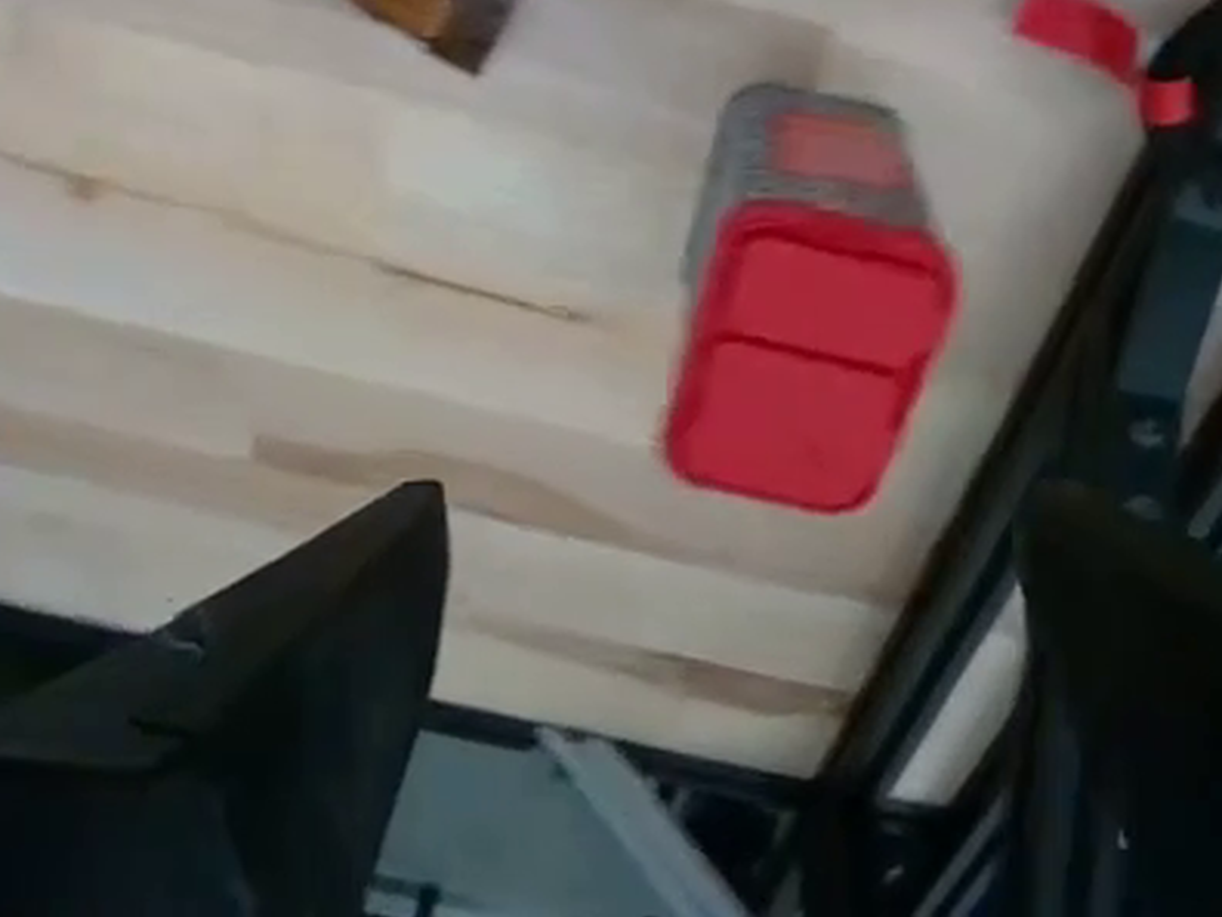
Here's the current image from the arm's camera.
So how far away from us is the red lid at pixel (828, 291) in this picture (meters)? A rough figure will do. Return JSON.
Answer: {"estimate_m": 0.19}
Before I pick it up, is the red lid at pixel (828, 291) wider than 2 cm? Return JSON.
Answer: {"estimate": true}
